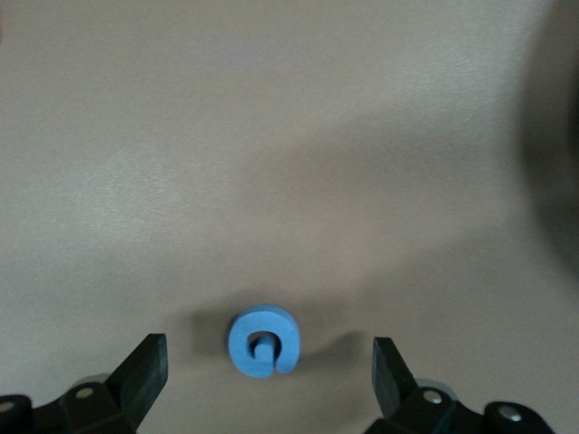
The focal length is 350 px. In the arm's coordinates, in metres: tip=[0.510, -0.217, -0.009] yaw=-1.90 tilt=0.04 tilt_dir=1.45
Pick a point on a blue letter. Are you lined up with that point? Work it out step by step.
Blue letter: pixel (261, 340)
Where the gripper would land: (270, 353)
Offset right in the picture ≈ -0.003 m
Offset up in the picture ≈ 0.009 m
Picture right, in the arm's axes = (cos(yaw), sin(yaw)) = (cos(-1.90), sin(-1.90)) = (-0.323, -0.946)
Picture up, in the arm's axes = (-sin(yaw), cos(yaw)) = (0.946, -0.323)
Move = offset right × picture right + offset up × picture up = -0.003 × (-0.323, -0.946) + 0.009 × (0.946, -0.323) = (0.009, 0.000) m
Goal = tip + move = (0.510, -0.217) + (0.009, 0.000) = (0.519, -0.217) m
Length of the move = √(0.009² + 0.000²) = 0.009 m
Lined up (within 0.02 m)? 0.009 < 0.02, so yes
